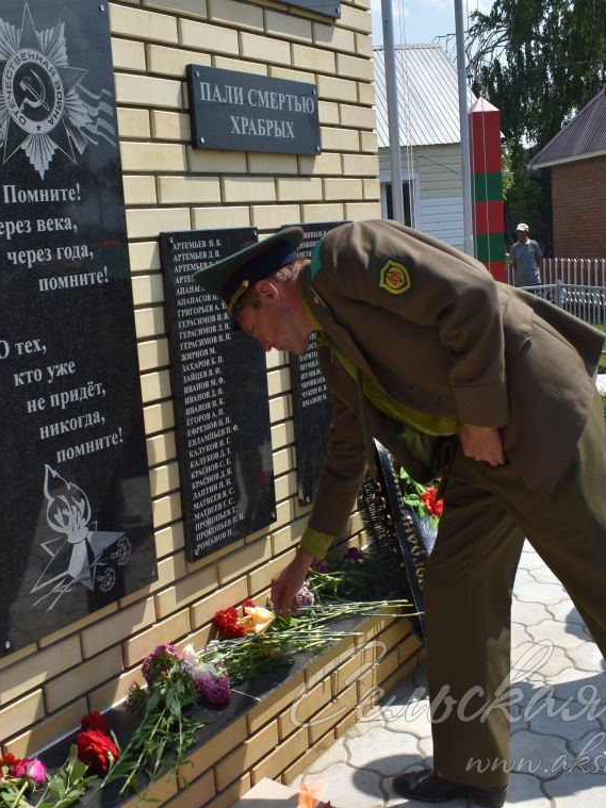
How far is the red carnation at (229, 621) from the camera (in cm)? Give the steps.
Opposite edges: (211, 624), (245, 624)
Real size ≈ 11.0 cm
Size in the image = 245 − 211 = 34 px
Focal length ≈ 950 px
Depth = focal length × real size ÷ size in the image = 950 × 11.0 ÷ 34 = 307.4 cm
